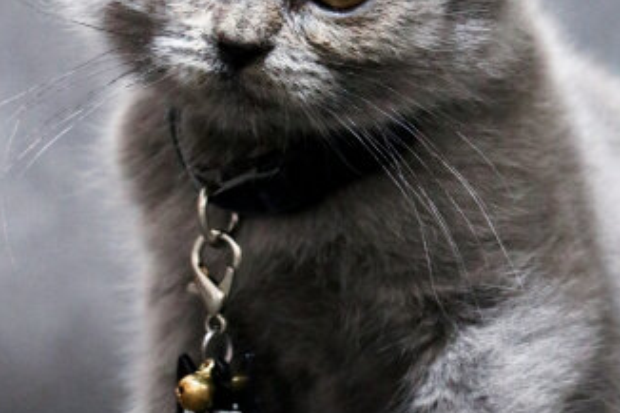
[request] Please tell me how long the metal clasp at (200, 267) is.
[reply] 1 in
